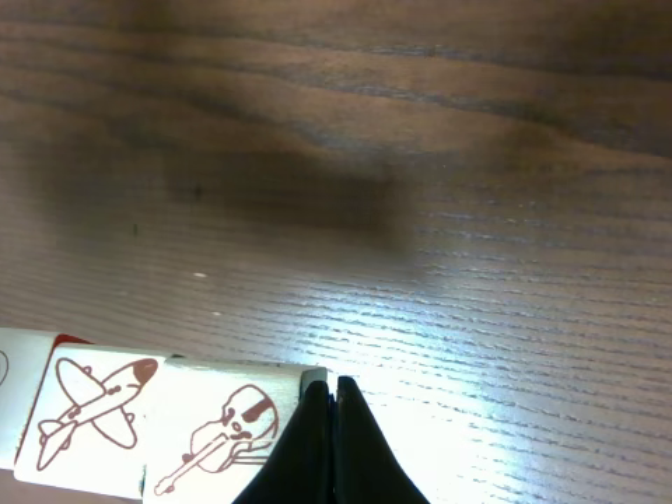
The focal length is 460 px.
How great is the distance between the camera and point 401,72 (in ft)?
0.509

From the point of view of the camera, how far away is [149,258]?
20.1 cm

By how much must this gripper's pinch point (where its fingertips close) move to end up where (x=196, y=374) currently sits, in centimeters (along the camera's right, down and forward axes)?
(-2.9, -0.6, 1.1)

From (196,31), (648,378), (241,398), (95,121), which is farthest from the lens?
(95,121)

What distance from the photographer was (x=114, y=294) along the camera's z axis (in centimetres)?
21.1

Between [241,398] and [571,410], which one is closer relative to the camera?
[241,398]

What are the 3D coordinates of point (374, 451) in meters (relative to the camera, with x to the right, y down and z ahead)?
(0.005, 0.028, 0.065)

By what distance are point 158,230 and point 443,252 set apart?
0.122m

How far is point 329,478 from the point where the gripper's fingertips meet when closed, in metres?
0.024

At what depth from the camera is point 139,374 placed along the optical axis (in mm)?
107

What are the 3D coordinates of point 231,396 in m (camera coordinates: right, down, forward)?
(-0.023, 0.032, 0.101)

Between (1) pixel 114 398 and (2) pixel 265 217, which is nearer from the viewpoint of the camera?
(1) pixel 114 398

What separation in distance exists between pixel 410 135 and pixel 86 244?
16.0 centimetres

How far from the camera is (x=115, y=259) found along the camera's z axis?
208 mm

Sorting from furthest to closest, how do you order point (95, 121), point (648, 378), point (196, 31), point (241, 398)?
point (95, 121) > point (196, 31) > point (648, 378) > point (241, 398)

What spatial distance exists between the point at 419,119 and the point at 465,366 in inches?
3.43

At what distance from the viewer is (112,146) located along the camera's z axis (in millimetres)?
200

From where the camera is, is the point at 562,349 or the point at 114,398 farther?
the point at 562,349

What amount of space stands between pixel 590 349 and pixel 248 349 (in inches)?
4.96

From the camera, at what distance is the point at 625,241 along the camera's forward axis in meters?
0.140

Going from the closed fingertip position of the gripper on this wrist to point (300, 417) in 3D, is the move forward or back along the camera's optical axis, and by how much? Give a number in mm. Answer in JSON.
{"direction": "back", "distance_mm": 20}

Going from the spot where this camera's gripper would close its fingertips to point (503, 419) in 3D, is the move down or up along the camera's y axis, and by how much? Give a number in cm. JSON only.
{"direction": "down", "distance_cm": 2.4}

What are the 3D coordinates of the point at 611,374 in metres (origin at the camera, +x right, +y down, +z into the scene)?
(0.087, 0.039, 0.147)

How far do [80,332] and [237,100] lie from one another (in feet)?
0.463

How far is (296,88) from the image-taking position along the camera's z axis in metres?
0.168

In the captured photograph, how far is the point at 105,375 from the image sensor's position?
10.6cm

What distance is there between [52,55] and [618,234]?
0.243m
